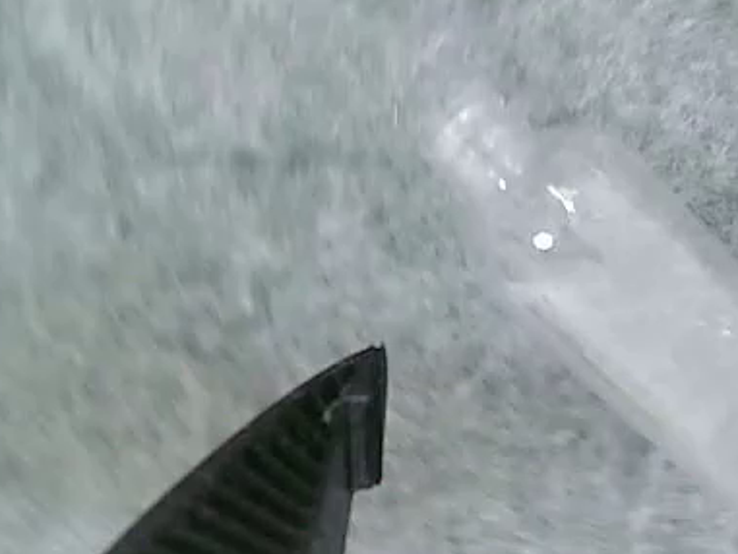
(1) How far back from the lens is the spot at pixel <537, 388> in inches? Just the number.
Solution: 8.7
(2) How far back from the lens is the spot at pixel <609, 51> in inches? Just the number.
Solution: 7.3
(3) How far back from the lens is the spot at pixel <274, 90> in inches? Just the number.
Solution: 7.6
